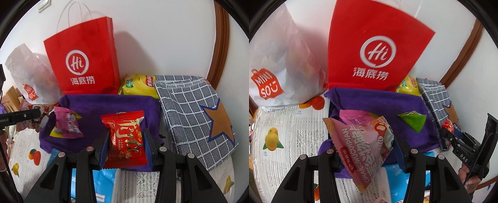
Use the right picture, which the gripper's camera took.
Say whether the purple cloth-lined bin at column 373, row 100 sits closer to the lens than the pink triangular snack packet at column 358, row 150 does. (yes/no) No.
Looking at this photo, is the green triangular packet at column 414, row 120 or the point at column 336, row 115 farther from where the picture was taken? The green triangular packet at column 414, row 120.
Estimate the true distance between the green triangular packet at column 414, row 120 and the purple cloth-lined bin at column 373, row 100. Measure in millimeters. About 140 mm.
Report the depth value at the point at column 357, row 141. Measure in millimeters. About 77 mm.
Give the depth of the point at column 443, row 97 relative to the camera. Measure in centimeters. About 41 cm.
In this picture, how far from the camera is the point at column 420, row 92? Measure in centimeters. About 37 cm.
